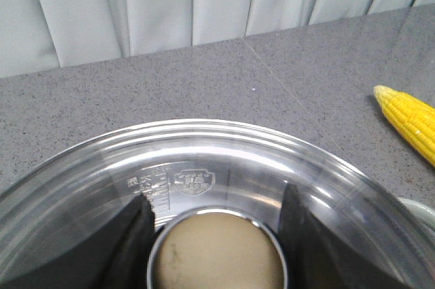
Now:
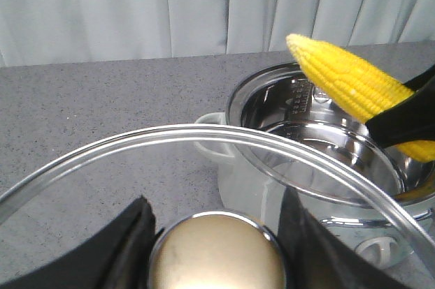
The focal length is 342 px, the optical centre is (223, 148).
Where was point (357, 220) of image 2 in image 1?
out of view
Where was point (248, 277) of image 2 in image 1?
moved
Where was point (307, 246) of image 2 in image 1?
on the gripper
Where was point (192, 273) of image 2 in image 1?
moved
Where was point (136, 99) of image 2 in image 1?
out of view
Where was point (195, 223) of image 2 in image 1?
moved
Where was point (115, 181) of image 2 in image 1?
out of view
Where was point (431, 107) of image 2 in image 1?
out of view
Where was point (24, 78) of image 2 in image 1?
out of view
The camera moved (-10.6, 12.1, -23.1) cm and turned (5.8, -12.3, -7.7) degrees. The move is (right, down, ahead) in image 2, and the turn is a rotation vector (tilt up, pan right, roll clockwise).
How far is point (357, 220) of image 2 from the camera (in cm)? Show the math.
In image 1: out of view, so can't triangulate
Depth by eye ~ 28.9 cm
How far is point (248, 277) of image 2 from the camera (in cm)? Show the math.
In image 1: it moved, so can't triangulate
Depth by eye ~ 9.2 cm
